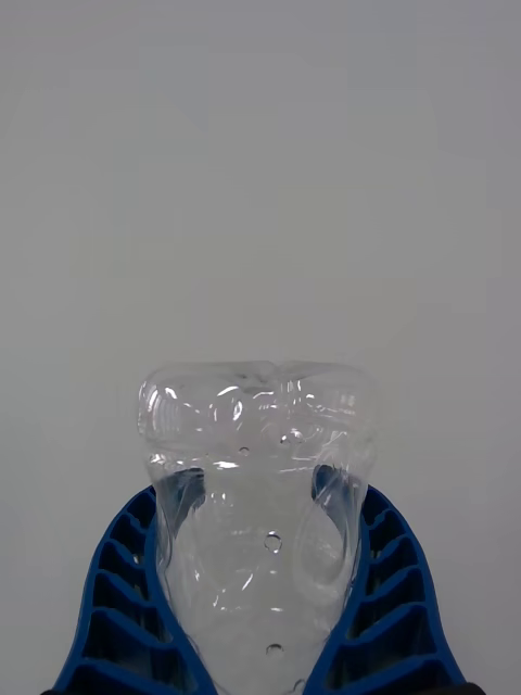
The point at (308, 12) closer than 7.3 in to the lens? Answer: No.
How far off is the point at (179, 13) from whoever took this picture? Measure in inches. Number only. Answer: 12.6
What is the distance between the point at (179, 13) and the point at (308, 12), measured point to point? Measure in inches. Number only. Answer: 3.9
